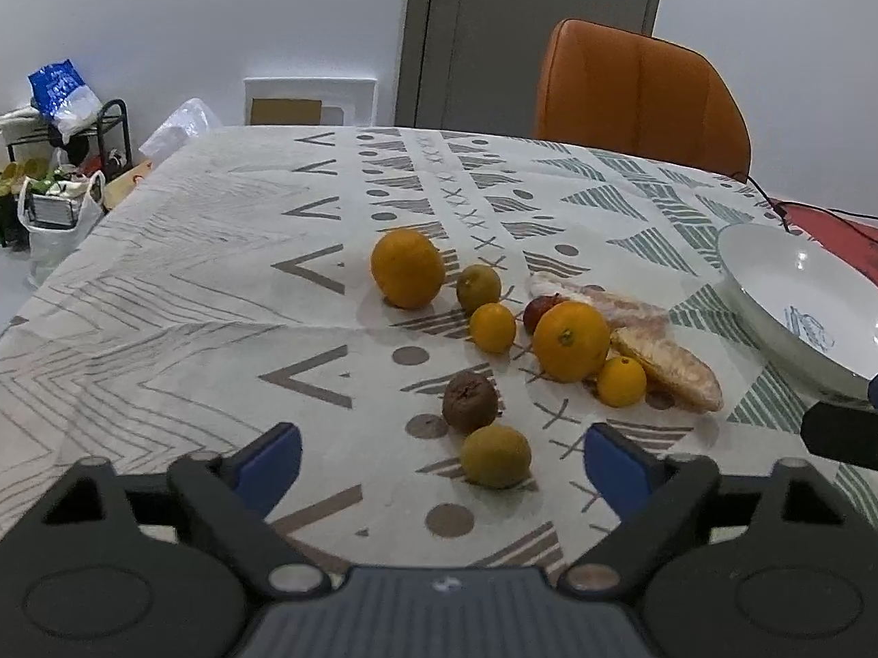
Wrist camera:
- In top-left-origin pixel coordinates, would checking whether the y of the dark brown fruit at column 471, row 403 is below the y of the orange fruit at column 406, row 264 numerically return true?
- no
- Where, left or right, would the patterned cloth at column 220, row 307 be in a top-bottom flipped copy of the picture?
- left
- In image coordinates where y increases downward, which object has the bigger y value: the orange fruit at column 406, row 264 or the dark brown fruit at column 471, row 403?
- the dark brown fruit
